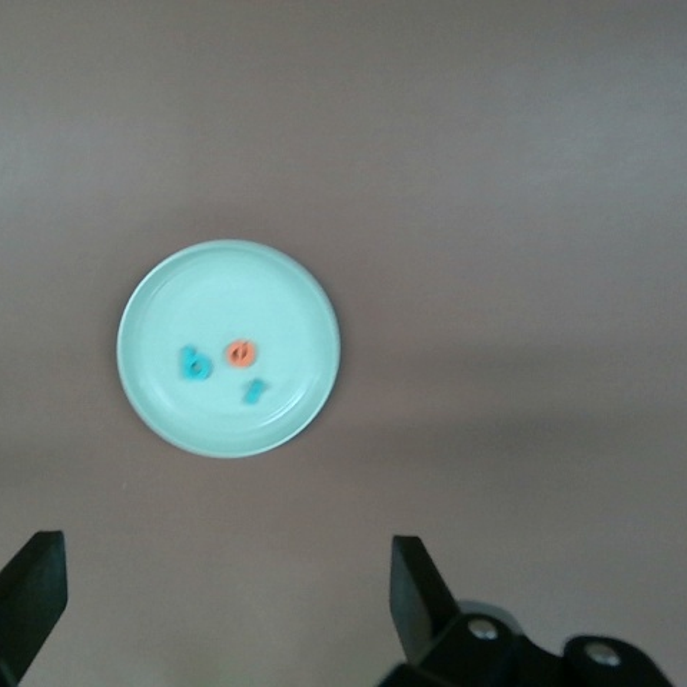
distance, fingertips to the green plate at column 152, row 308 (m) ... 0.364
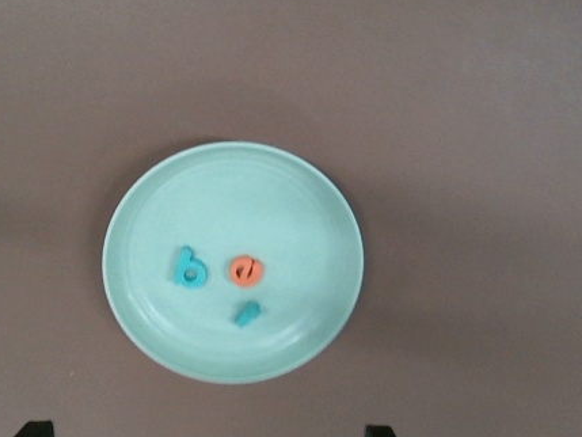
distance, fingertips to the green plate at column 286, row 216 (m) ... 0.257
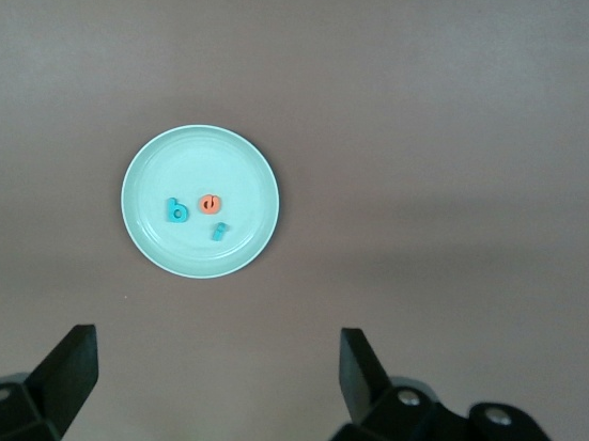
distance, fingertips to the green plate at column 227, row 164 (m) ... 0.374
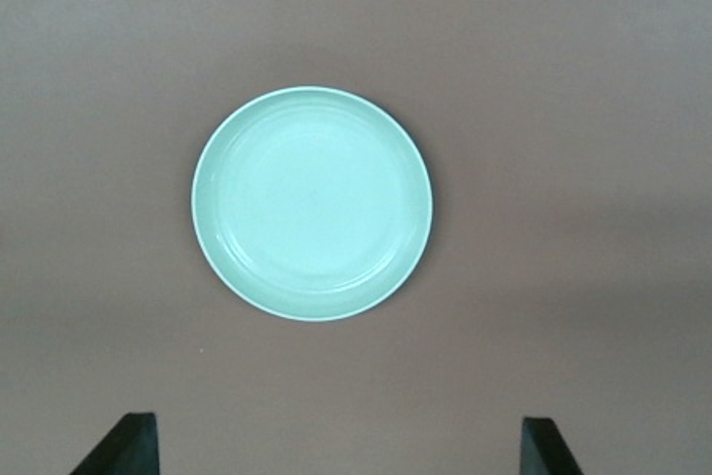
distance, fingertips to the green plate at column 312, row 203 (m) ... 0.372
